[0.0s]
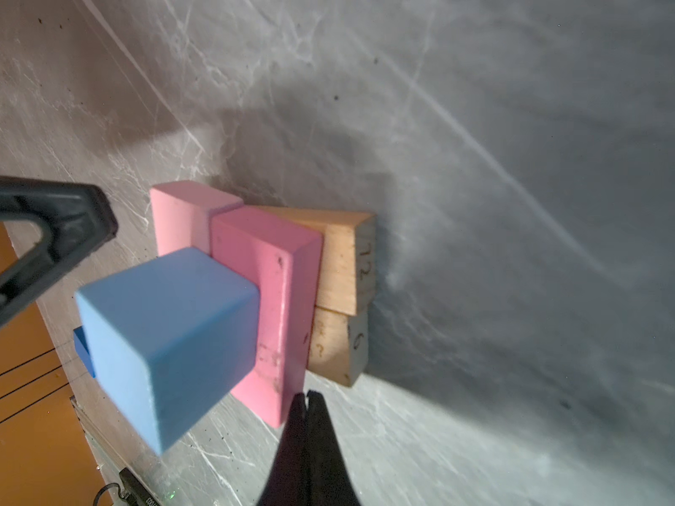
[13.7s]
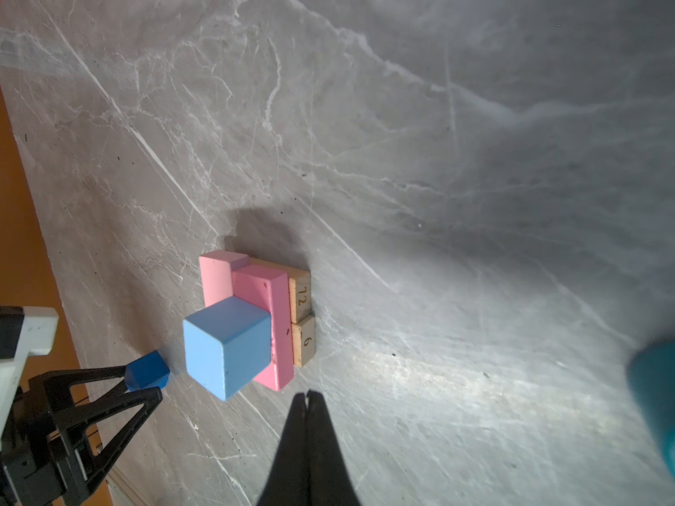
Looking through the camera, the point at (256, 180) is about 16.6cm away.
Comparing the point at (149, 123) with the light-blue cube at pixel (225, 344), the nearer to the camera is the light-blue cube at pixel (225, 344).
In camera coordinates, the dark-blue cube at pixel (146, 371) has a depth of 27.6cm.
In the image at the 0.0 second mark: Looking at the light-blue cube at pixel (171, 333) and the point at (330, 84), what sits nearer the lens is the light-blue cube at pixel (171, 333).
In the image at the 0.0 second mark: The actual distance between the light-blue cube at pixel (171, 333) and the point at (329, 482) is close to 4.4cm.
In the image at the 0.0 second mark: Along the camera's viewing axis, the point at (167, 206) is 8.4cm out.
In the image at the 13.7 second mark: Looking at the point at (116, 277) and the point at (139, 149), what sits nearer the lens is the point at (139, 149).
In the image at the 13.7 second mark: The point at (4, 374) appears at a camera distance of 17.9cm.
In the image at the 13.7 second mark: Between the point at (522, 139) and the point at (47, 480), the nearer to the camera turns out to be the point at (522, 139).
